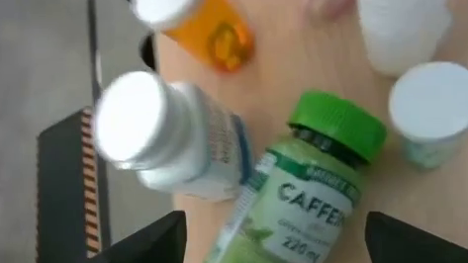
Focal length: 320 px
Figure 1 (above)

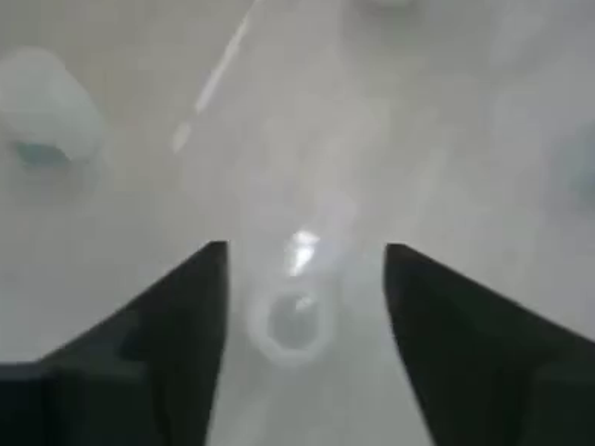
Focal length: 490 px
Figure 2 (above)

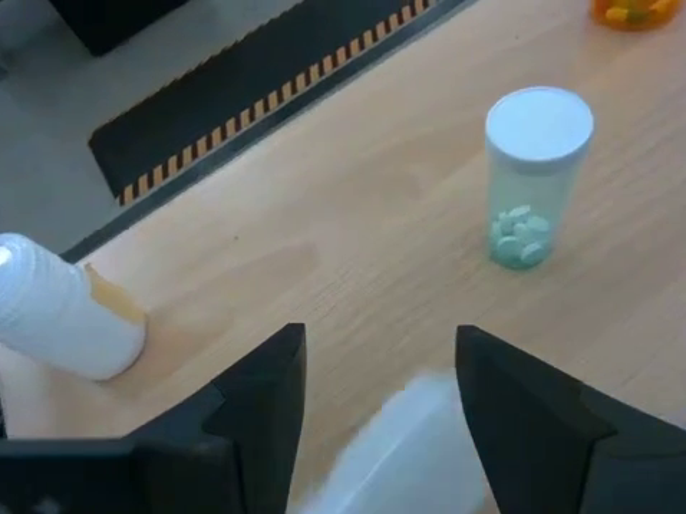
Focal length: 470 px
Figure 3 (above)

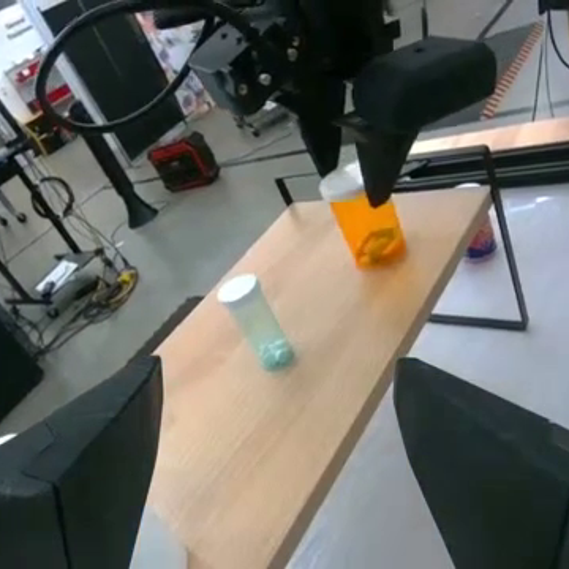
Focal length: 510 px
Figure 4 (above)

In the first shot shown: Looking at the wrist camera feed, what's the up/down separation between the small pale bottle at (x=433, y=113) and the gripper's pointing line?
3.8 centimeters up
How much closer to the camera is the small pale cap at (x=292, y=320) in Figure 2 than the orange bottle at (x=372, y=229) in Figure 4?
12.7 centimeters
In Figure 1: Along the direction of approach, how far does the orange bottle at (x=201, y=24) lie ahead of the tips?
about 9.1 centimeters
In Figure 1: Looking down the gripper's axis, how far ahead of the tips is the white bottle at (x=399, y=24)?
about 4.1 centimeters
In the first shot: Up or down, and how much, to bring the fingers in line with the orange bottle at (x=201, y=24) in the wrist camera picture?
7.0 centimeters up
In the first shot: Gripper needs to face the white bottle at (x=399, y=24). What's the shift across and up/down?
4.9 centimeters right, 6.6 centimeters up
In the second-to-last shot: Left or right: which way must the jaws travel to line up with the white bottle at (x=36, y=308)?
left
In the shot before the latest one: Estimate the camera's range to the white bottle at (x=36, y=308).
about 14.0 centimeters
